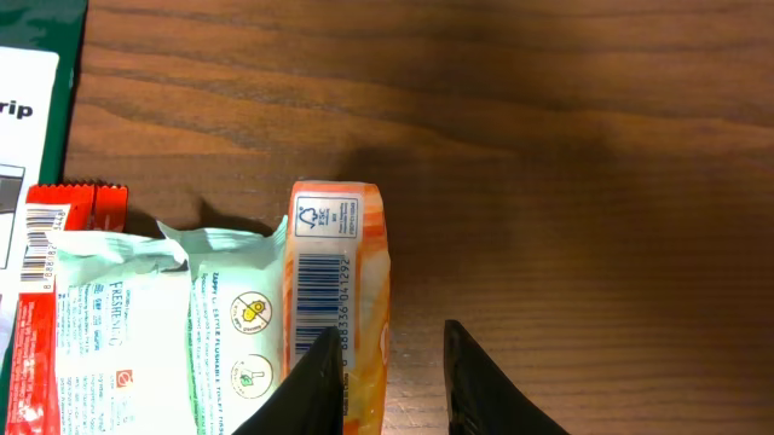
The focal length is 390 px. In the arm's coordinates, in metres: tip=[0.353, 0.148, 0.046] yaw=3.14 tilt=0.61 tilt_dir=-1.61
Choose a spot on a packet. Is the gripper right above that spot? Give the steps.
Packet: pixel (336, 257)
Going straight down, the gripper lands at: (382, 355)
Gap right in the picture ≈ -0.012 m
Gap up in the picture ≈ 0.025 m
Picture right, in the arm's axes = (cos(yaw), sin(yaw)) = (cos(3.14), sin(3.14)) = (-1.000, 0.002)
Picture up, in the arm's axes = (-sin(yaw), cos(yaw)) = (-0.002, -1.000)
Move = gap right × picture right + gap up × picture up = -0.012 × (-1.000, 0.002) + 0.025 × (-0.002, -1.000) = (0.012, -0.025) m
Goal = tip + move = (0.353, 0.148) + (0.012, -0.025) = (0.365, 0.123) m
Length of the move = √(0.012² + (-0.025)²) = 0.028 m
Lined up (within 0.02 m)? 0.028 ≥ 0.02, so no
